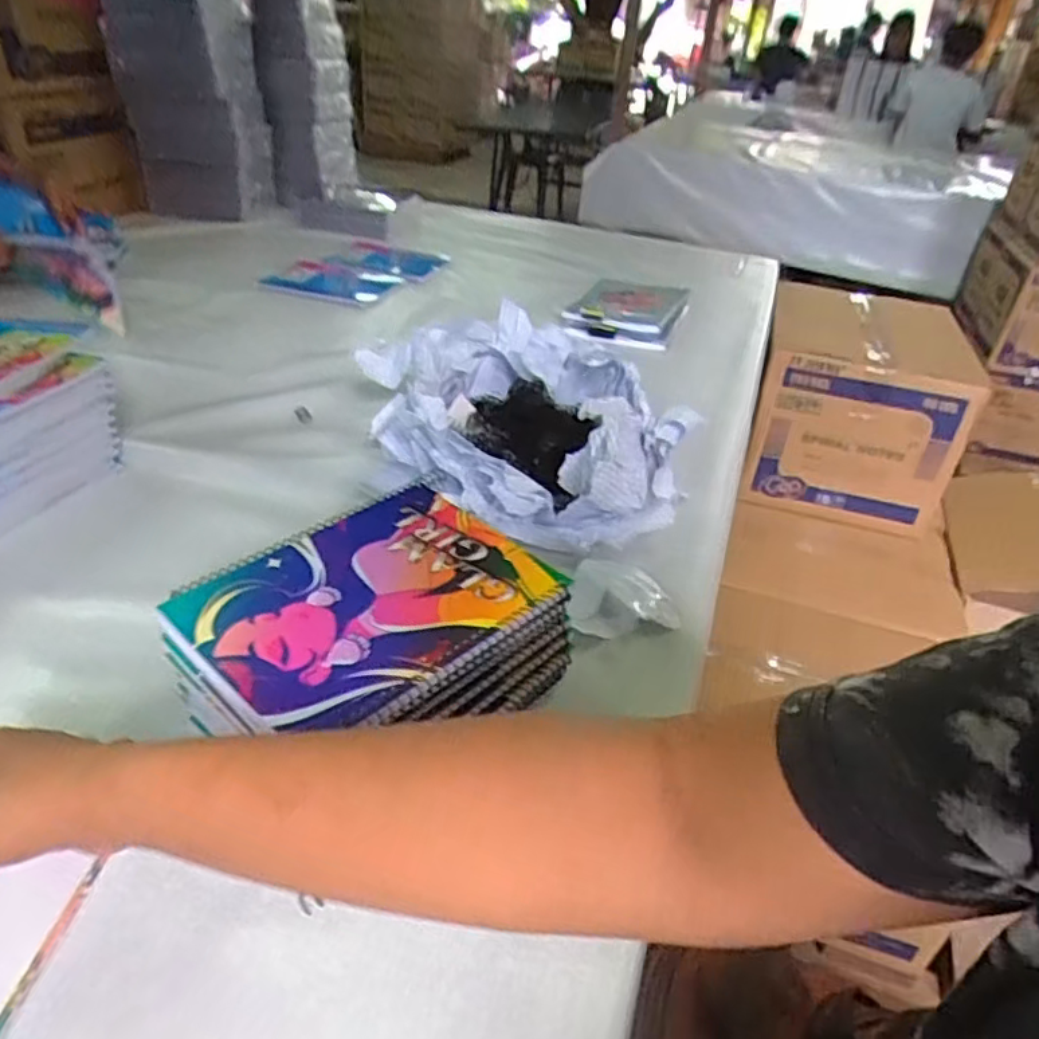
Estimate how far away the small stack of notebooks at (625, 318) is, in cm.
116.6
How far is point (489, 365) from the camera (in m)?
0.66
